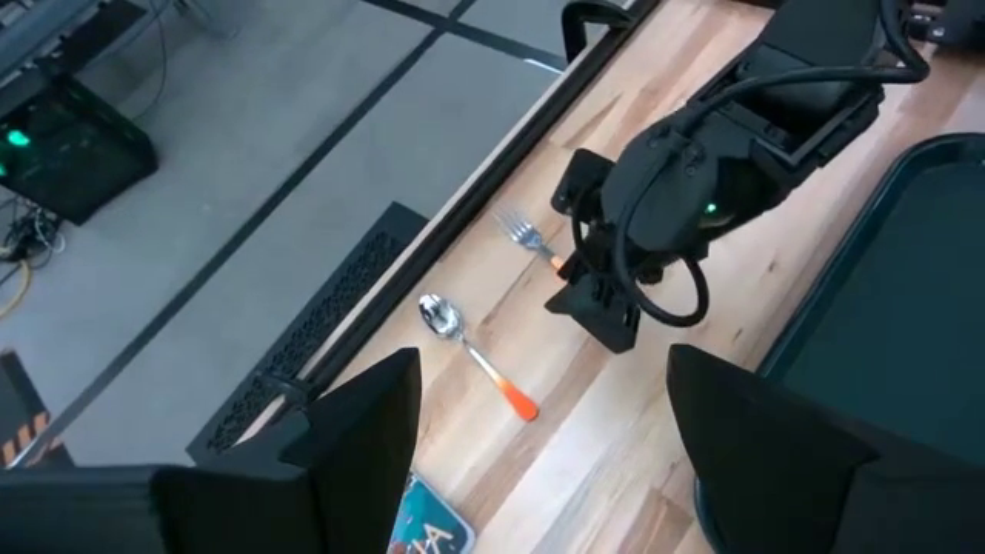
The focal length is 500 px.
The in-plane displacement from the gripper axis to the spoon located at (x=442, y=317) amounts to 7 cm to the left and 16 cm down.
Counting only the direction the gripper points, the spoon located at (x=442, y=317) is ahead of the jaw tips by 40 cm.
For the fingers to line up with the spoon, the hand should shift 7 cm to the left.
